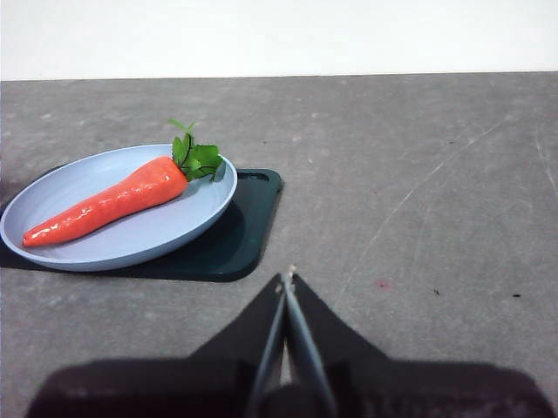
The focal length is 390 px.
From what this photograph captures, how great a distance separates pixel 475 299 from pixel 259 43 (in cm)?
59.8

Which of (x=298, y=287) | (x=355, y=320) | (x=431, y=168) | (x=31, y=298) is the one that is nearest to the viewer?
(x=298, y=287)

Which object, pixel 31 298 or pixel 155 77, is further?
pixel 155 77

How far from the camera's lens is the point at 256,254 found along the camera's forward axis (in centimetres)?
31.1

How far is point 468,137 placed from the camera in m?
0.479

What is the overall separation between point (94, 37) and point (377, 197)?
2.158 ft

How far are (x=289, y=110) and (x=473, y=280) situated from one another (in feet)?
1.288

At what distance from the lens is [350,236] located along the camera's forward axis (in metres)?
0.336

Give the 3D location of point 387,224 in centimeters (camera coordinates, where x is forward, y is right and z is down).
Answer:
(34.6, 9.0, 1.4)

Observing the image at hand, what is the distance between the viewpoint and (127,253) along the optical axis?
28.7cm

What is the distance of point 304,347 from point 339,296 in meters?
0.195

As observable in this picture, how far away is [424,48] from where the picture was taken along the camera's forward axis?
0.678 metres

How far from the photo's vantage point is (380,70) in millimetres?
709

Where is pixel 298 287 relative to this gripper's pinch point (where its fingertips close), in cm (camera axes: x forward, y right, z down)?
(-0.7, 0.3, -0.6)

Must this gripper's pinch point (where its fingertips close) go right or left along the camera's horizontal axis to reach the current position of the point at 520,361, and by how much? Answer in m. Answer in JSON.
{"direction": "right", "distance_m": 0.136}

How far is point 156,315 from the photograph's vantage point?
27.6cm

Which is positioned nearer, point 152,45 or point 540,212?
point 540,212

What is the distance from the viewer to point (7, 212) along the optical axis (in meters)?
0.334

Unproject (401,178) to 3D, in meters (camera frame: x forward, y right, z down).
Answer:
(0.409, 0.120, -0.030)

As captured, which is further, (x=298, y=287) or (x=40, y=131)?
(x=40, y=131)

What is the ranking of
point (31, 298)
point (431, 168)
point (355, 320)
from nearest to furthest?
point (355, 320)
point (31, 298)
point (431, 168)

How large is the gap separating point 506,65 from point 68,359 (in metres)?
0.749

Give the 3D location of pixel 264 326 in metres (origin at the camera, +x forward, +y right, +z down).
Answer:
(0.092, -0.005, 0.028)

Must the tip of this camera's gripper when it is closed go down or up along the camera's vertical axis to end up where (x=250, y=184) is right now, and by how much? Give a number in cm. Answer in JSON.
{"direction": "up", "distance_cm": 5.4}

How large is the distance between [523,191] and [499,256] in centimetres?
10.8

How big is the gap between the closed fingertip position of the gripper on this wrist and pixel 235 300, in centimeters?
17.0

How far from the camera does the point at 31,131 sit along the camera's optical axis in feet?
1.901
